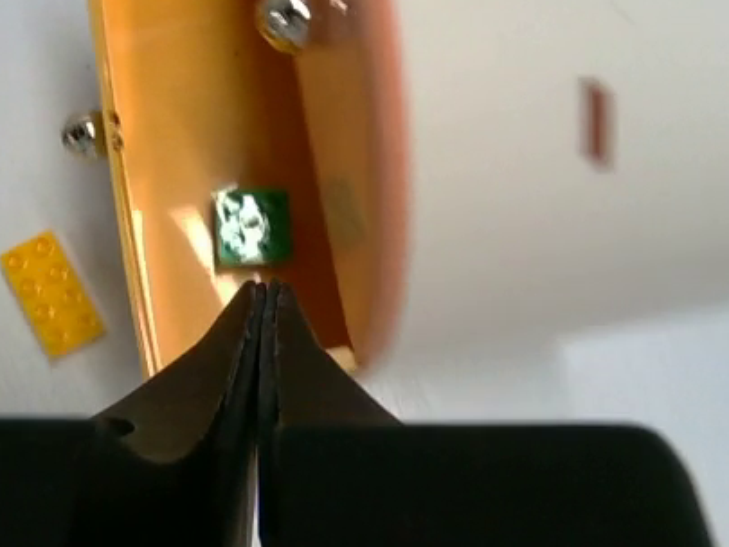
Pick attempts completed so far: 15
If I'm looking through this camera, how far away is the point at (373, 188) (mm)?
192 millimetres
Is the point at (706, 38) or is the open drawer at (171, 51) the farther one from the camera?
the open drawer at (171, 51)
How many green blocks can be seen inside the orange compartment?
One
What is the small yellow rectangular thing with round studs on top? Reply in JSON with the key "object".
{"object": "toy building brick"}
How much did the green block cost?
Can't tell from the photo.
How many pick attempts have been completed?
15 attempts
